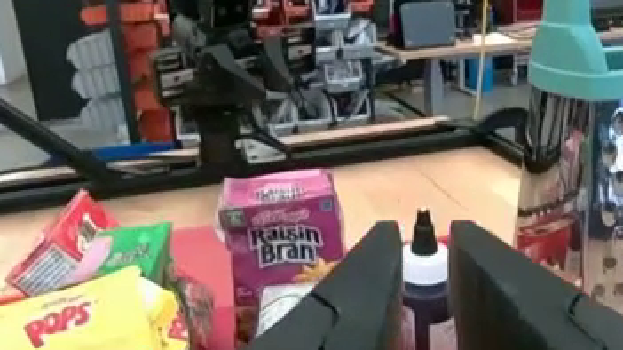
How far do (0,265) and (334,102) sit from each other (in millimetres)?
1868

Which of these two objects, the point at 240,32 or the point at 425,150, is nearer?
the point at 240,32

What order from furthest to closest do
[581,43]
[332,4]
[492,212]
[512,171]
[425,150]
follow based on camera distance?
1. [332,4]
2. [425,150]
3. [512,171]
4. [492,212]
5. [581,43]

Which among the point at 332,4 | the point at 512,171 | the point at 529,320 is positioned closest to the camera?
the point at 529,320

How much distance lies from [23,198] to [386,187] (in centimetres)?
43.3

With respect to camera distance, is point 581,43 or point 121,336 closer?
point 121,336

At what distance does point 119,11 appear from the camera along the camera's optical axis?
7.907ft

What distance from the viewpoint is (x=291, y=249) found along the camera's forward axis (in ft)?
1.178

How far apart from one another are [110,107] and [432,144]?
7.223ft

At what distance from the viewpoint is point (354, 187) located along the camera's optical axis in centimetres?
68.0

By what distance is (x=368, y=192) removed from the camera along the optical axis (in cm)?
66.4

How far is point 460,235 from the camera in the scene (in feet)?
0.320

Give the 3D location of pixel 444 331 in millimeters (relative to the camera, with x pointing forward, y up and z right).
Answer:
(315, -86, 74)

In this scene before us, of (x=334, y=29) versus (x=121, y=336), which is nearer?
(x=121, y=336)

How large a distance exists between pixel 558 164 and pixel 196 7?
1.453 feet

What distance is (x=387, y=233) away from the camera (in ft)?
0.327

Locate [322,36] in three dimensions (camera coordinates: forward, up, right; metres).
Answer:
(2.257, 0.551, 0.046)

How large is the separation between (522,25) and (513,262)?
2.768 m

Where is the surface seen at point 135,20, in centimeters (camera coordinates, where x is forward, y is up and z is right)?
(244.2, 65.0, -73.1)

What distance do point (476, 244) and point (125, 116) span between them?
2611 mm

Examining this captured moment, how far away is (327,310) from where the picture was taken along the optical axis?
0.232 feet

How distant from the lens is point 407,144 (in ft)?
2.525

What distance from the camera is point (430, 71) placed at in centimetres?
260.0
